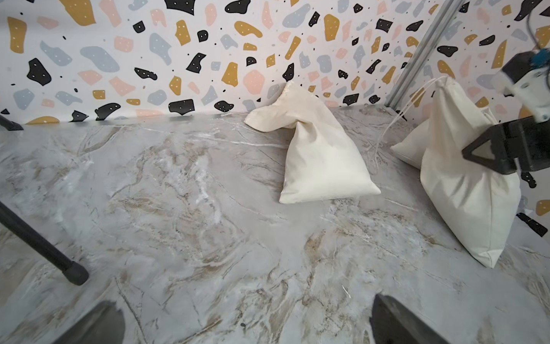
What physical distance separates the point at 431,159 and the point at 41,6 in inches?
26.74

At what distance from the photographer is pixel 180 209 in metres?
0.385

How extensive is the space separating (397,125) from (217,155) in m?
0.532

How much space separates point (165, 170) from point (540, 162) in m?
0.534

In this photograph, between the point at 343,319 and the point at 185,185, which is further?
the point at 185,185

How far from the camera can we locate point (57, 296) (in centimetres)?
26.8

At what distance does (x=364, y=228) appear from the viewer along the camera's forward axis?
0.469 meters

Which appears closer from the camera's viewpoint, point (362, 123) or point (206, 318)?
point (206, 318)

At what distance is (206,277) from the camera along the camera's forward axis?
33.2 cm

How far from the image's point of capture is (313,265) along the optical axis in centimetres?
39.3

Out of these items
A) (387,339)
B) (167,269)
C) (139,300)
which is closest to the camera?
(387,339)

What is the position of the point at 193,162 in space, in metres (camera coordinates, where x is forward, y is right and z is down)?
(0.453, -0.148, -0.016)

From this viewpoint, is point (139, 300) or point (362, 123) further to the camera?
point (362, 123)

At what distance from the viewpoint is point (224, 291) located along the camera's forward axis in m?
0.328

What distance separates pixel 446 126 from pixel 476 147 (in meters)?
0.059

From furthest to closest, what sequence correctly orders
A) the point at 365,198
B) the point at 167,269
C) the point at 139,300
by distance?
the point at 365,198, the point at 167,269, the point at 139,300

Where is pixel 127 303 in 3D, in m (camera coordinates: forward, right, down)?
(0.286, -0.171, 0.142)

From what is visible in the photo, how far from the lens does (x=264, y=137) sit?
557 millimetres

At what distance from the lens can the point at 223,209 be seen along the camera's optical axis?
0.408 metres

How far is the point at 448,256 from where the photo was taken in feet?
1.590

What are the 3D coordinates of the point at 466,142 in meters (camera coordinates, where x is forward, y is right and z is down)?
(0.456, 0.306, -0.046)

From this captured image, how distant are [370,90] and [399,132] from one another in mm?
149

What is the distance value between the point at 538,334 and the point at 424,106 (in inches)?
21.50
